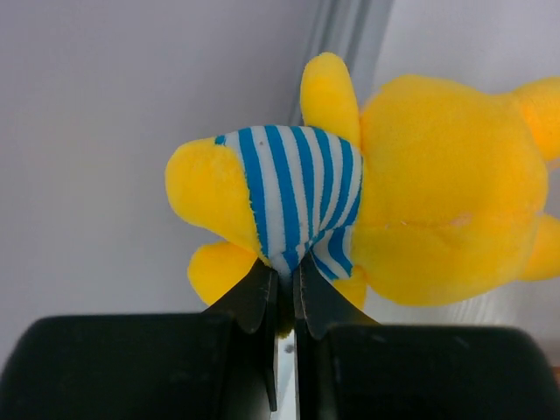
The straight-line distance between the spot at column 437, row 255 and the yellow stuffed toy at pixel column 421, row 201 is 22 mm.
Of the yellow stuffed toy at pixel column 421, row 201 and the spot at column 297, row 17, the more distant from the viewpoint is the spot at column 297, row 17.
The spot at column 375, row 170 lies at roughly 139 mm from the camera.
